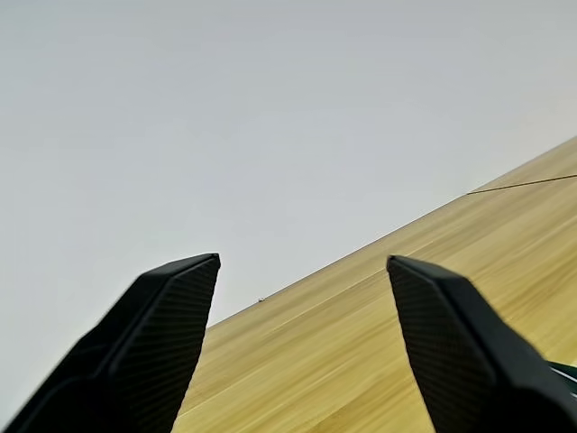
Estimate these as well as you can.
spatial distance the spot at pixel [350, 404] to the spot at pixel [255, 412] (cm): 14.5
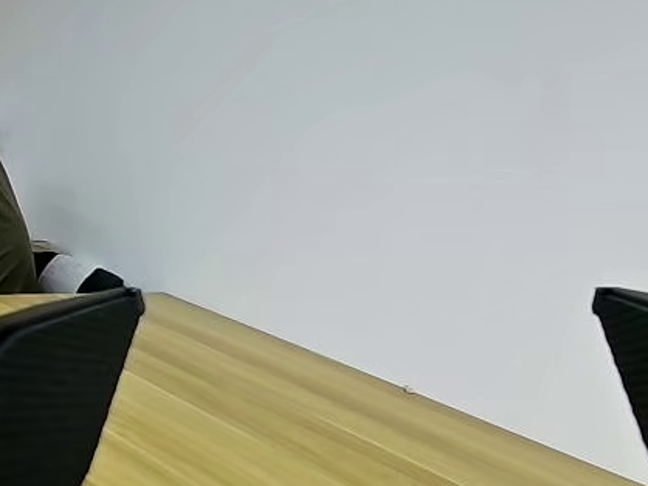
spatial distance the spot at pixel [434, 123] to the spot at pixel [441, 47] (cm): 12.8
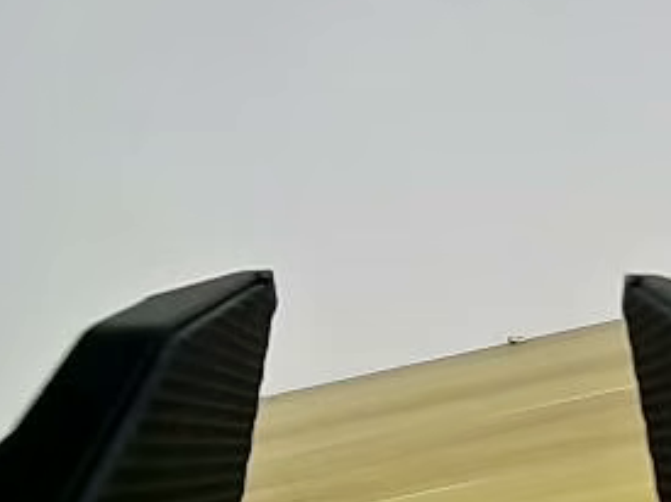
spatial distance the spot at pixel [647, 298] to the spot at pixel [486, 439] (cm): 48.7
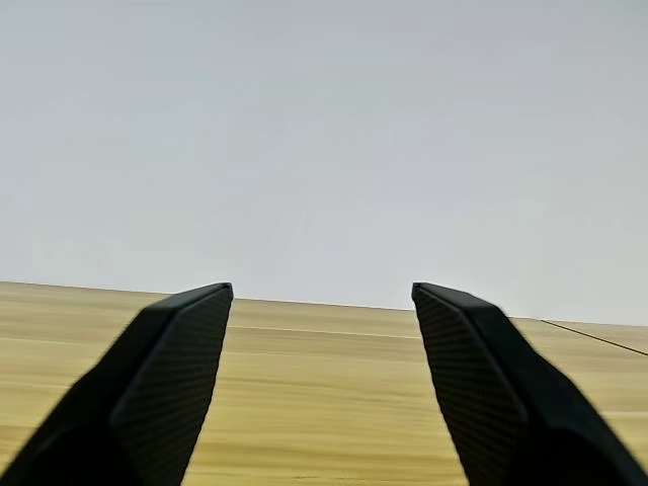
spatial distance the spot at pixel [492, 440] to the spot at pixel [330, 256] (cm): 62.0
